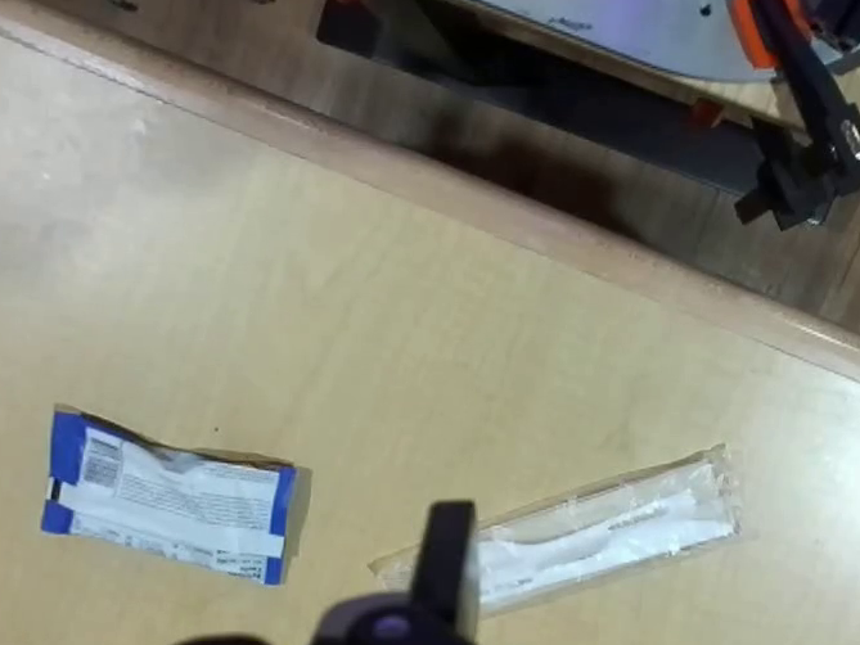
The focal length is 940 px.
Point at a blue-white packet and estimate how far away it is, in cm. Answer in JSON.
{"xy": [181, 505], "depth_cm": 52.1}
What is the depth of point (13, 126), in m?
0.506
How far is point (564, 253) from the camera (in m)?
0.505
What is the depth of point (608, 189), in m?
1.297
